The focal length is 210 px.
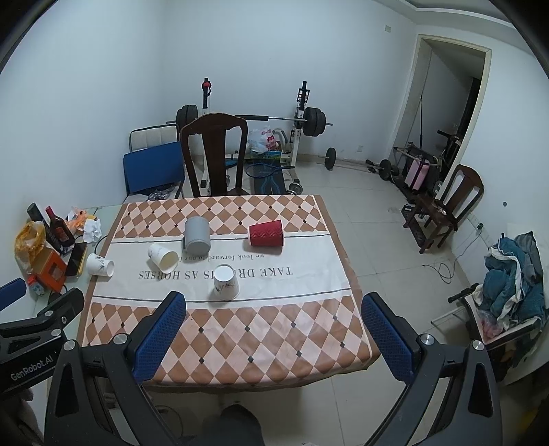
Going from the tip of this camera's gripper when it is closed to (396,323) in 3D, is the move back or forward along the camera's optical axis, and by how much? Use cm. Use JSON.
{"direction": "back", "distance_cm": 4.8}

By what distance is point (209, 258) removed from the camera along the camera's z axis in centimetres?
63.4

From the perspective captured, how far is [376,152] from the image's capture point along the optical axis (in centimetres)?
273.9

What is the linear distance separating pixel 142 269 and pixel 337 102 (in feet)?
8.546

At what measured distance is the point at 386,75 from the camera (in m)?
1.837

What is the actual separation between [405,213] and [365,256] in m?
1.017

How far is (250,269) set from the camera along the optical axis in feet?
2.048

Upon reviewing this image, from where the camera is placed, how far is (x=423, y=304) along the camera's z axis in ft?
4.354

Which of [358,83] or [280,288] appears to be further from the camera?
[358,83]

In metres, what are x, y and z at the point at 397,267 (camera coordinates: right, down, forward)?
(1.070, 0.301, 1.580)

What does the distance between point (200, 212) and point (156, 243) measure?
209 millimetres

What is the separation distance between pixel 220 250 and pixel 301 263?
26.0 cm

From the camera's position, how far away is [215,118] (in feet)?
3.547

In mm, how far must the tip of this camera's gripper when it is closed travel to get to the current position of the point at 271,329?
425

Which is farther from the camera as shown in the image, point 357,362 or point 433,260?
point 433,260

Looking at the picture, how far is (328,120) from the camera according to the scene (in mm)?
2310

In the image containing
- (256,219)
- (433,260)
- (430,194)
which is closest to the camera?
(256,219)

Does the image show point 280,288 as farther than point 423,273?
No

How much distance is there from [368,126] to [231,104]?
1.808 meters

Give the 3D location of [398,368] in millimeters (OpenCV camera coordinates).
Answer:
(56, 60, 67)

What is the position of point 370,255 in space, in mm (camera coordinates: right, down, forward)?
(826, 189, 1655)

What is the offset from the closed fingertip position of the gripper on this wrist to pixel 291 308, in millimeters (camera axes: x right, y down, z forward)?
(48, 168, 418)

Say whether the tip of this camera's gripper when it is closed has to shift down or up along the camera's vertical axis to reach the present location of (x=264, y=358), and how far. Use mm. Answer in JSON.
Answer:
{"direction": "down", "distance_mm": 266}

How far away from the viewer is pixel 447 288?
4.714 feet

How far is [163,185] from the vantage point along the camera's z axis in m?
1.368

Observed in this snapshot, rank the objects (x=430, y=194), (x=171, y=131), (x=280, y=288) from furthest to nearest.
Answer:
(x=430, y=194), (x=171, y=131), (x=280, y=288)

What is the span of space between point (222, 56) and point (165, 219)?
76.68 inches
